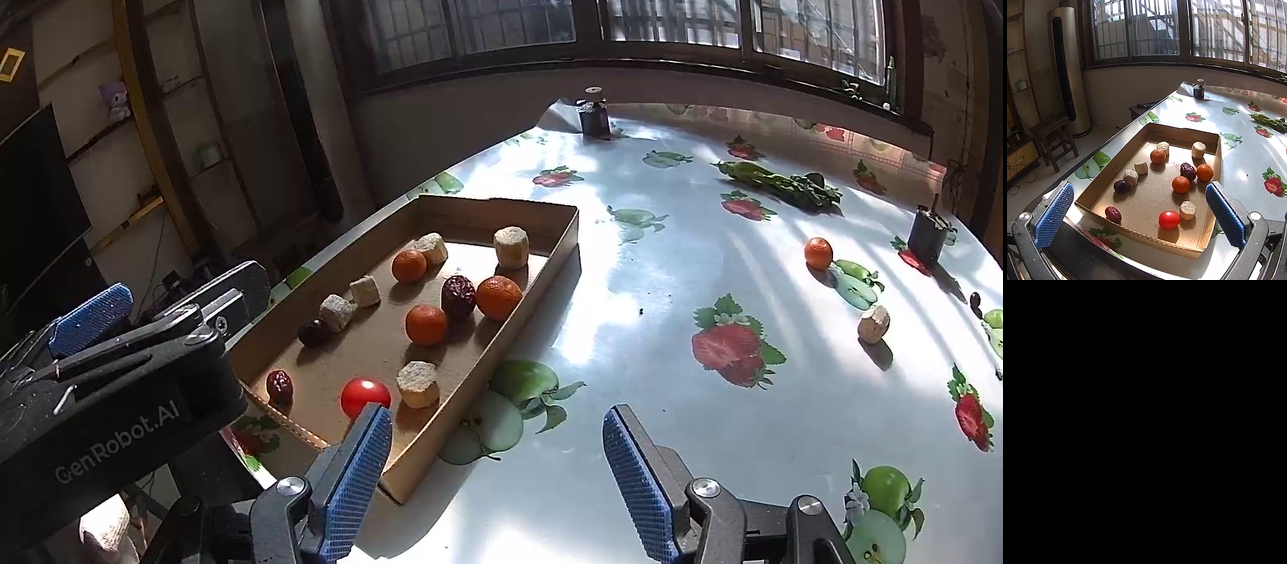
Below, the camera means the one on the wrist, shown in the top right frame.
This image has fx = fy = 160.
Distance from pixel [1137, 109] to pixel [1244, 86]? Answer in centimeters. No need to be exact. It's about 101 cm.
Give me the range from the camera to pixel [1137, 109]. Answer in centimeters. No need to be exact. That's 141 cm.
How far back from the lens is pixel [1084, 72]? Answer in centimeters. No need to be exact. 186 cm or so.
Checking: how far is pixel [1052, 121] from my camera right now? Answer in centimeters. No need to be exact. Close to 137 cm.
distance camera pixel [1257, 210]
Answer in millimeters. It's roughly 217 mm from the lens.
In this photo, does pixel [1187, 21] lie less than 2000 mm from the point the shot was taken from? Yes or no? Yes
